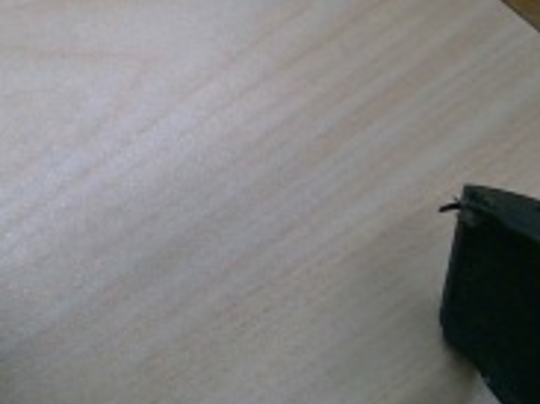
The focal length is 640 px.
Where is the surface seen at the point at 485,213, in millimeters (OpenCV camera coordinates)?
(27, 1, 89)

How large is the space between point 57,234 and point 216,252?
2.7 cm

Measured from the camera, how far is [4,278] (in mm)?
97

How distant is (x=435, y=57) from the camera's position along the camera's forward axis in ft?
0.44

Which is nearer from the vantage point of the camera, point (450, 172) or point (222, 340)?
point (222, 340)

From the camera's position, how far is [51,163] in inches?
4.24

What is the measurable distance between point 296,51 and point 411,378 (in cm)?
6.3

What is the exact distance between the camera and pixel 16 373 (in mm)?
91

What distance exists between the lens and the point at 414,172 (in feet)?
0.40

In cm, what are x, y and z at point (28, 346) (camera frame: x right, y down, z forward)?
(-3.7, 2.2, 9.3)

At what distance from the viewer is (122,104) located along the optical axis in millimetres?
116

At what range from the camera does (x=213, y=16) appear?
0.13m

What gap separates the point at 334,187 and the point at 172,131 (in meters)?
0.03

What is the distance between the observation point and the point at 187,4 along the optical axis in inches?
5.09

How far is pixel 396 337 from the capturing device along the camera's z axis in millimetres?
106

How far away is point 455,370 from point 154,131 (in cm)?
6.2

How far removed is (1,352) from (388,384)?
0.192ft

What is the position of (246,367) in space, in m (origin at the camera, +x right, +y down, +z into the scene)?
(-0.004, 0.025, 0.099)

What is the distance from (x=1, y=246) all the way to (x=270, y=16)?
0.07 m

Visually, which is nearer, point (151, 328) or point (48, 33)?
point (151, 328)

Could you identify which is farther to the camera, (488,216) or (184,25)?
(184,25)
